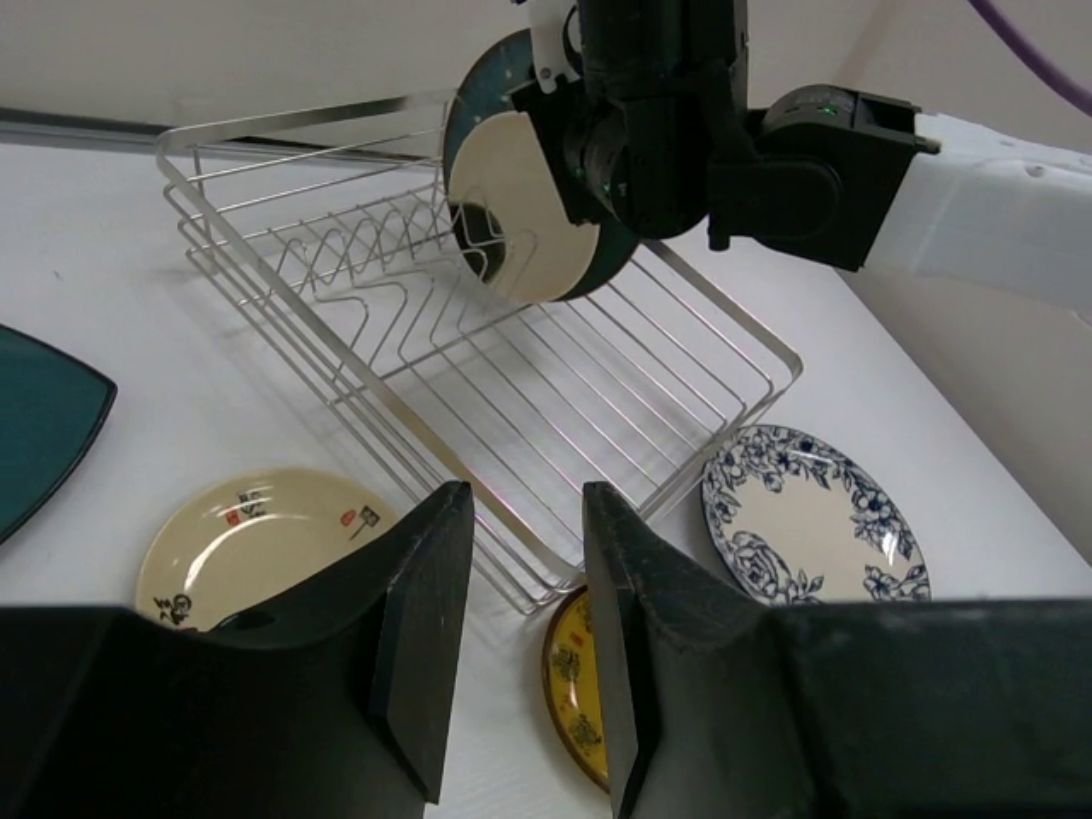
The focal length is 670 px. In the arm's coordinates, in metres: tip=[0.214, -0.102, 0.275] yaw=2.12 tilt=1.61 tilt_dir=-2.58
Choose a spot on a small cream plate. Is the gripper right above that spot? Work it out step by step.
Small cream plate: at (263, 529)
Going straight down, the gripper lands at: (358, 781)
Gap right in the picture: about -0.083 m
Gap up in the picture: about 0.131 m
Picture right, in the arm's axes = (cos(yaw), sin(yaw)) = (cos(2.12), sin(2.12)) = (-0.522, 0.853)
Picture up, in the arm's axes = (-sin(yaw), cos(yaw)) = (-0.853, -0.522)
Move = gap right * picture right + gap up * picture up = -0.083 * (-0.522, 0.853) + 0.131 * (-0.853, -0.522) = (-0.068, -0.139) m
Goal = tip + move = (0.214, -0.102) + (-0.068, -0.139) = (0.146, -0.241) m
Distance to move = sqrt((-0.068)^2 + (-0.139)^2) = 0.155 m
Lined up (within 0.02 m)? 0.155 >= 0.02, so no
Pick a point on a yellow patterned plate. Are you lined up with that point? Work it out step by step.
Yellow patterned plate: at (570, 681)
Going straight down, the gripper lands at: (358, 781)
Gap right in the picture: about 0.119 m
Gap up in the picture: about 0.066 m
Picture right, in the arm's axes = (cos(yaw), sin(yaw)) = (cos(2.12), sin(2.12)) = (-0.522, 0.853)
Picture up, in the arm's axes = (-sin(yaw), cos(yaw)) = (-0.853, -0.522)
Move = gap right * picture right + gap up * picture up = 0.119 * (-0.522, 0.853) + 0.066 * (-0.853, -0.522) = (-0.118, 0.067) m
Goal = tip + move = (0.214, -0.102) + (-0.118, 0.067) = (0.096, -0.035) m
Distance to move = sqrt((-0.118)^2 + 0.067^2) = 0.136 m
Lined up (within 0.02 m)? 0.136 >= 0.02, so no
